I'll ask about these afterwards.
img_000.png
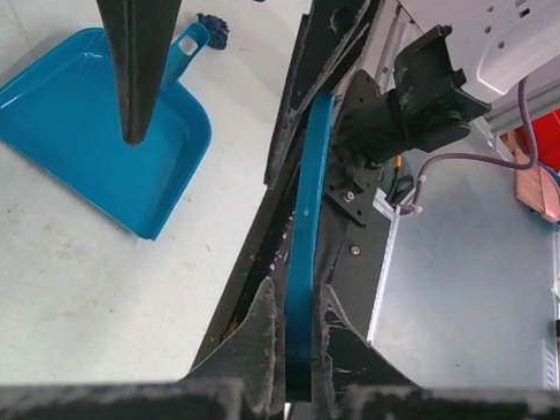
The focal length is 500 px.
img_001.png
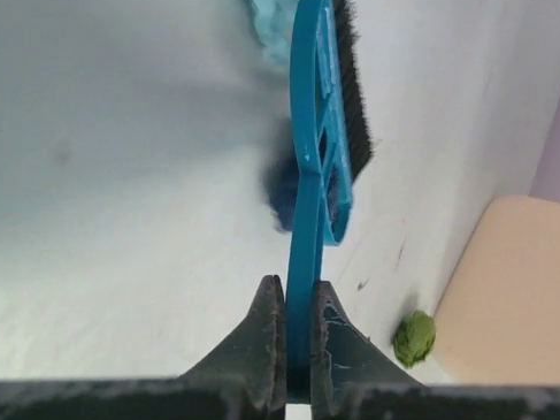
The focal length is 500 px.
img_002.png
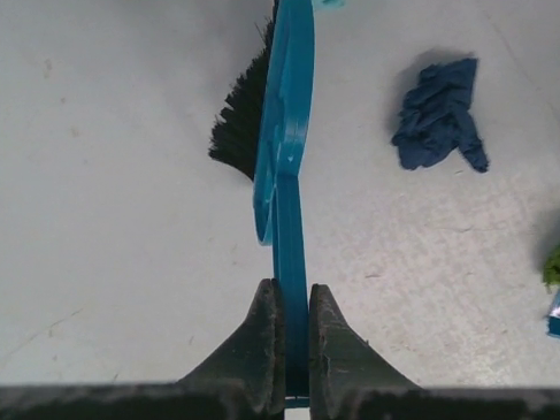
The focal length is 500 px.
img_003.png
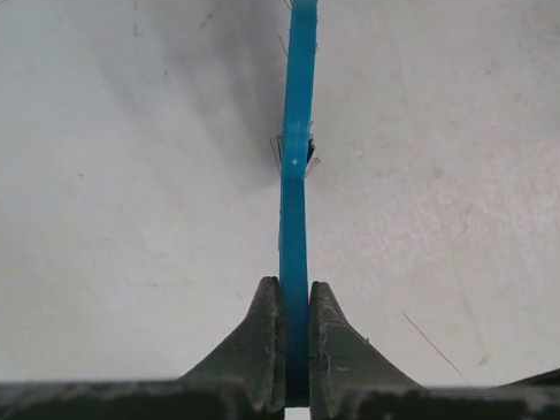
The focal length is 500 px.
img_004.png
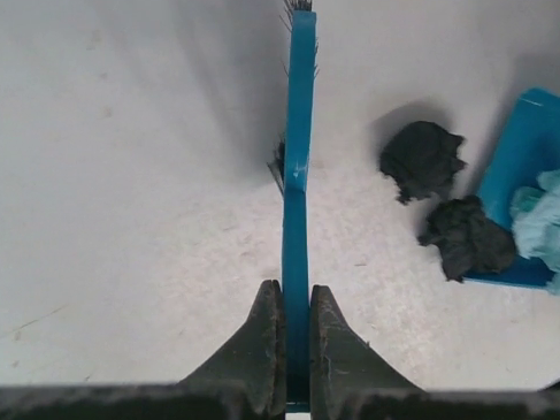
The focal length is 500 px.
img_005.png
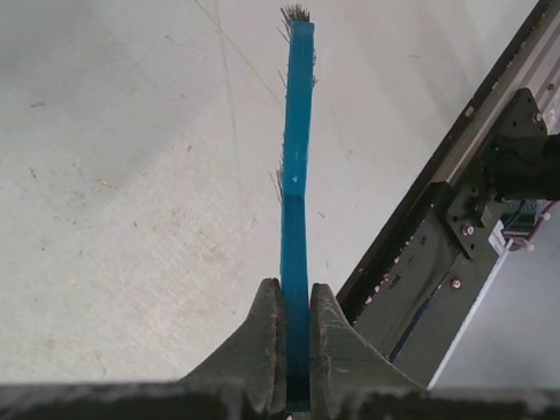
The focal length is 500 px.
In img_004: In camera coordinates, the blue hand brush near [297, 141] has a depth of 169 mm.
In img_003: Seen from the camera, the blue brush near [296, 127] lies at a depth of 158 mm.
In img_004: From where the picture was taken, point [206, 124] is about 237 mm away.
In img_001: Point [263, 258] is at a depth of 213 mm.
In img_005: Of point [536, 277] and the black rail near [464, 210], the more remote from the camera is point [536, 277].
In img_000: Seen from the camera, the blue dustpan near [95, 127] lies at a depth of 348 mm.
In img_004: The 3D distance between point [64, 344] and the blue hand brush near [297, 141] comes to 186 mm.
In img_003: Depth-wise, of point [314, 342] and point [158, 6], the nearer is point [314, 342].
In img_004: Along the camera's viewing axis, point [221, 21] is 219 mm out.
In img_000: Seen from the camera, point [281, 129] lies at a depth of 198 mm.
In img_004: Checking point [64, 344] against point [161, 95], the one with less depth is point [161, 95].
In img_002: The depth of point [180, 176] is 251 mm.
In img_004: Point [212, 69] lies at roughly 227 mm from the camera.
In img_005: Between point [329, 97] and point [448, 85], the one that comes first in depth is point [329, 97].
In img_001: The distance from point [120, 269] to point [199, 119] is 55 mm.
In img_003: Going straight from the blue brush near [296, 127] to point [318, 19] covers 103 mm.
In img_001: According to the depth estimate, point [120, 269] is 158 mm from the camera.
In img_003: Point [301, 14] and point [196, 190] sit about 123 mm from each other.
